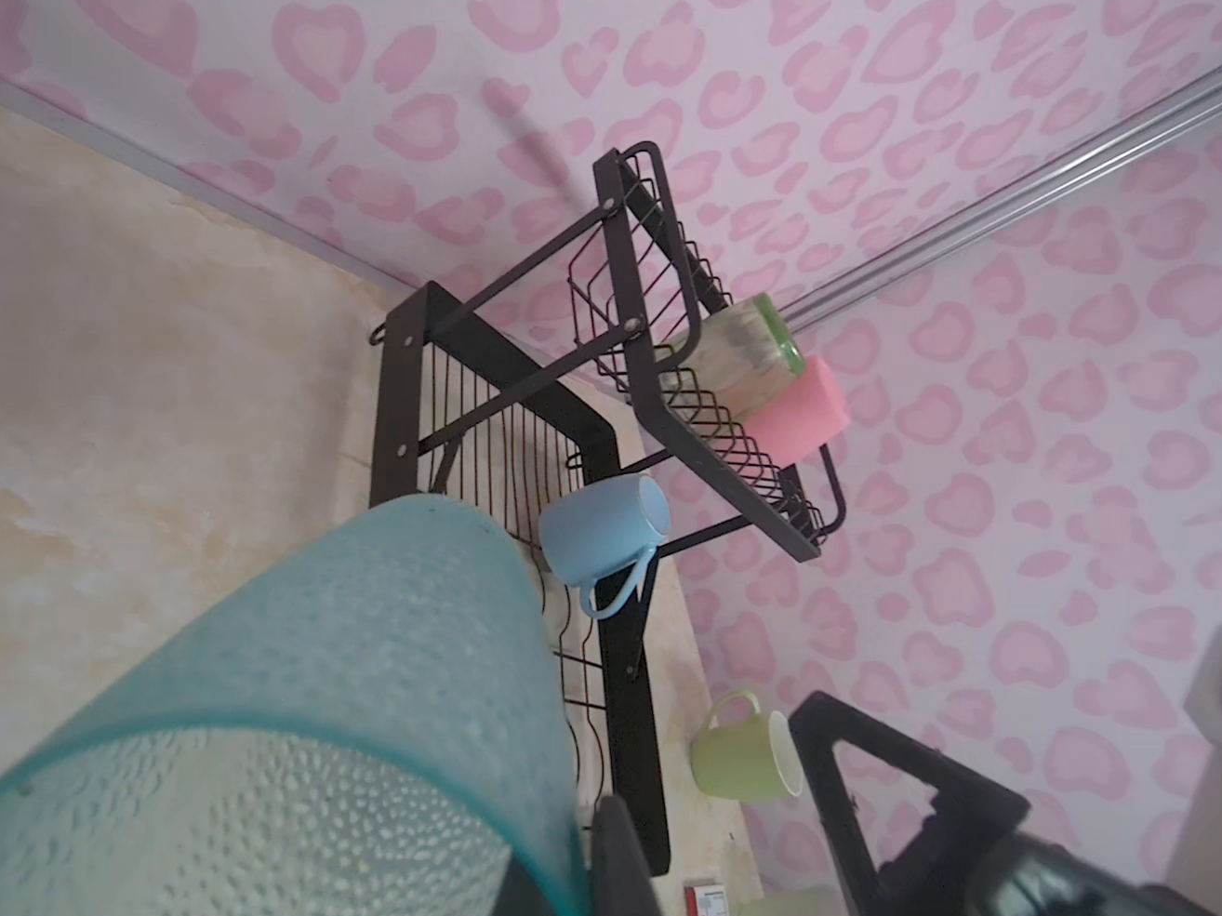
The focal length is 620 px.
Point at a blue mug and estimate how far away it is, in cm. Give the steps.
Position in the image: (604, 528)
Edge pixels: (553, 573), (669, 515)
Apparent size = sqrt((669 - 553)^2 + (573 - 515)^2) = 130 px
Actual size: about 11.7 cm
Depth = focal length * actual size / apparent size = 620 * 11.7 / 130 = 55.8 cm
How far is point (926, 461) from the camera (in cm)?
77.7
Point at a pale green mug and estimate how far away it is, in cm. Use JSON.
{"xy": [746, 757], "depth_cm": 67.5}
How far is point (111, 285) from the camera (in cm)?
36.6
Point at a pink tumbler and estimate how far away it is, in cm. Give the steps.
Position in the image: (802, 419)
Edge pixels: (762, 450), (837, 382)
Apparent size = sqrt((837 - 762)^2 + (450 - 382)^2) = 101 px
Actual size: about 7.5 cm
Depth = focal length * actual size / apparent size = 620 * 7.5 / 101 = 46.0 cm
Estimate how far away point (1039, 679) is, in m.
0.69
